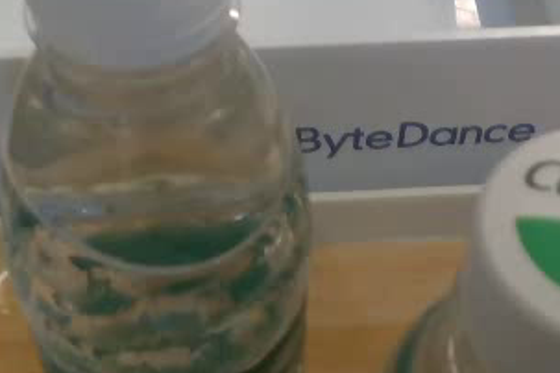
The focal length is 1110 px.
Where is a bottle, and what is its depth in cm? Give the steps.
Position in the image: (154, 207)
Opposite edges: (0, 192), (304, 192)
Span in the image = 304 - 0 = 304 px
Physical span: about 5.4 cm
Depth = focal length * physical span / span in the image = 1110 * 5.4 / 304 = 19.7 cm
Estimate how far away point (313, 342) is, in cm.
33.9
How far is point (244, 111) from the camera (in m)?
0.18
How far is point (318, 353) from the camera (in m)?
0.34
